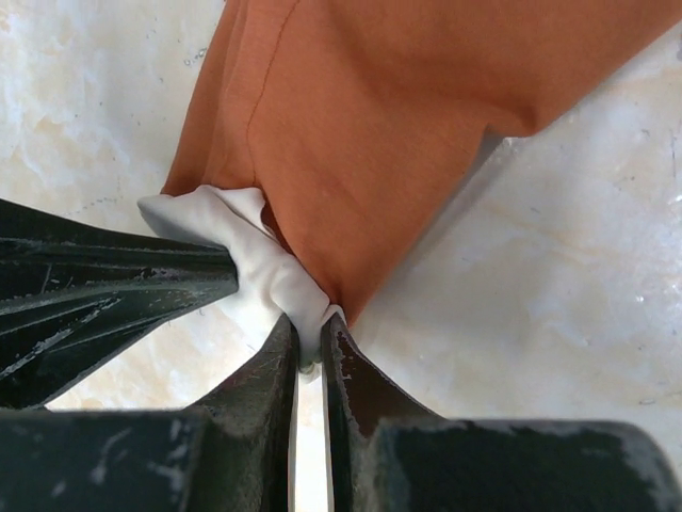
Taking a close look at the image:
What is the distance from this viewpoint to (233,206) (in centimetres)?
14.4

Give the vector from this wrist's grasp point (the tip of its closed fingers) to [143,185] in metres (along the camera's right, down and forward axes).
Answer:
(-0.072, -0.050, 0.037)

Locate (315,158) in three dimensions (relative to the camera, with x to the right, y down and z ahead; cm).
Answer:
(-0.7, -2.8, 13.1)

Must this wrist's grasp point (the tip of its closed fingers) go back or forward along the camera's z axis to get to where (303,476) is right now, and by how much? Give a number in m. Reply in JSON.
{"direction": "forward", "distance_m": 0.039}

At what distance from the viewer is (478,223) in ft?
0.420

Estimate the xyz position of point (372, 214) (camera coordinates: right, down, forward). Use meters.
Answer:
(0.009, -0.011, 0.130)

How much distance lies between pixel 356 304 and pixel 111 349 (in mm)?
80

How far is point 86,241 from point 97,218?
0.096 metres

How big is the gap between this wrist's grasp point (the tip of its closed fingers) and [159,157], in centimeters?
9.1

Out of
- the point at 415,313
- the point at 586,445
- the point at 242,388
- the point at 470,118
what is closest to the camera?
the point at 586,445

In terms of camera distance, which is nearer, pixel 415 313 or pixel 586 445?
pixel 586 445

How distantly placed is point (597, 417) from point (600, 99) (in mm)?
83

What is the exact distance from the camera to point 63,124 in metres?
0.199

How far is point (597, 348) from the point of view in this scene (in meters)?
0.122

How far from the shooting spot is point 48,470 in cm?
3.0

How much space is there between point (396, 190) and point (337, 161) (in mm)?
19

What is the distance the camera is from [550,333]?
5.00 inches

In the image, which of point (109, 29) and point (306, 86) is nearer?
point (306, 86)

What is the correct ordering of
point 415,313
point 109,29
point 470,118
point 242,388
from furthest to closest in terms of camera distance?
point 109,29
point 415,313
point 470,118
point 242,388

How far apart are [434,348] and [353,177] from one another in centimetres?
5.9

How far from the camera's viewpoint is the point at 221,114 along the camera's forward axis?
143mm

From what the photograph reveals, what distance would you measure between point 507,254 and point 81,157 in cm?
18.1

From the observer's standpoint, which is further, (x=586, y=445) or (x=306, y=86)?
(x=306, y=86)

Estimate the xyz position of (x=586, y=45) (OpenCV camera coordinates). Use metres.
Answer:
(0.053, -0.045, 0.100)

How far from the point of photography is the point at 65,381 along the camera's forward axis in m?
0.142

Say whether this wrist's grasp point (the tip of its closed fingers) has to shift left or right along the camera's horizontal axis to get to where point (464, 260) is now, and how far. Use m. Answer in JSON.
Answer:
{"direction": "right", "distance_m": 0.044}

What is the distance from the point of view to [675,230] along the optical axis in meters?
0.108
